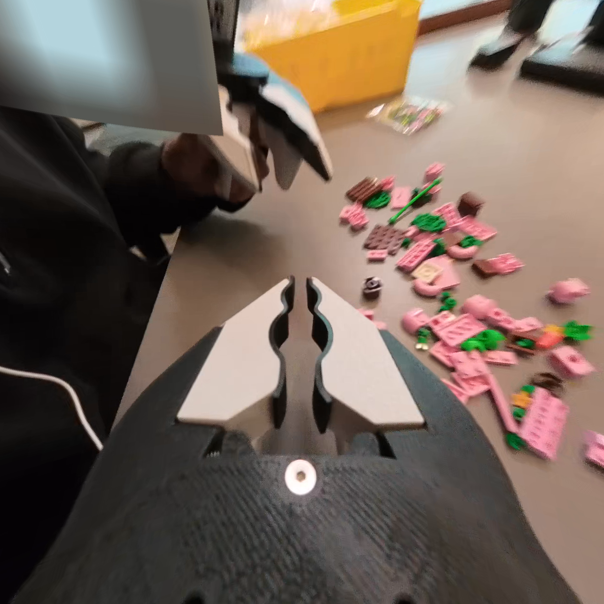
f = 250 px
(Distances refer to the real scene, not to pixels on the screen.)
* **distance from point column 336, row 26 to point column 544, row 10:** 16.1 inches.
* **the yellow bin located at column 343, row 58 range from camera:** 15.2 inches.
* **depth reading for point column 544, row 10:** 17.5 inches.
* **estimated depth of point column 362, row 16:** 13.7 inches.
